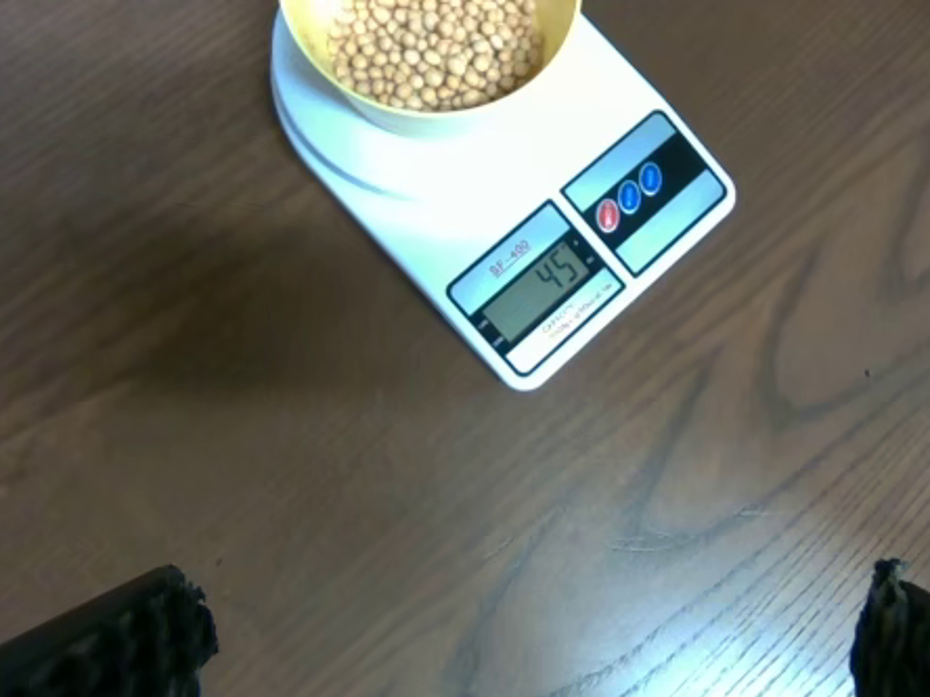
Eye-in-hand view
Before grasping the bowl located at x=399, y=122, does the gripper need to go left?
a: Yes
b: No
Answer: a
How far are the tips of the gripper jaws from the scale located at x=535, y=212?
a: 15.0 centimeters
b: 25.1 centimeters
Answer: b
How much up-down offset separates the bowl from the TCP's approach line in the tool frame?
a: down by 4.4 centimeters
b: up by 4.4 centimeters
Answer: b
Depth of the bowl from the viewer?
a: 14.7 centimeters
b: 27.1 centimeters
c: 50.0 centimeters
Answer: b
